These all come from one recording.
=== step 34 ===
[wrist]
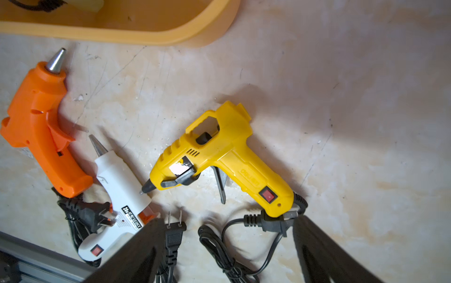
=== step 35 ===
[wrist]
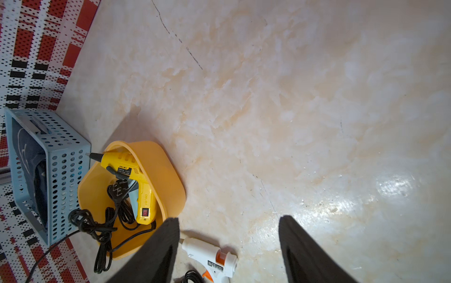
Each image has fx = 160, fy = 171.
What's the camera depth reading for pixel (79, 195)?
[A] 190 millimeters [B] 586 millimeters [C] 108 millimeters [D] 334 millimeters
[D]
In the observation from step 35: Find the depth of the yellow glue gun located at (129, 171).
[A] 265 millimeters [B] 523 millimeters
[A]
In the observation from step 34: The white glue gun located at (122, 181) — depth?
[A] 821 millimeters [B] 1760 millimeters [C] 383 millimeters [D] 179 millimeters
[D]
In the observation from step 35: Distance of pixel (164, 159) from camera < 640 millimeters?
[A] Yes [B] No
[A]
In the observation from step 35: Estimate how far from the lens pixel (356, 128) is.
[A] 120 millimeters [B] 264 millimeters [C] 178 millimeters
[C]
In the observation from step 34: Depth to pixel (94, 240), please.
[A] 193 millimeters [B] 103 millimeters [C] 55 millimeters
[A]
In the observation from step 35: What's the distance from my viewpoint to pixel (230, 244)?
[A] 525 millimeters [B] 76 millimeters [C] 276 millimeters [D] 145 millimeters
[C]
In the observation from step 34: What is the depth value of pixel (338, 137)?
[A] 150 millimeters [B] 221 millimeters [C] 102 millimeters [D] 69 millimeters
[A]
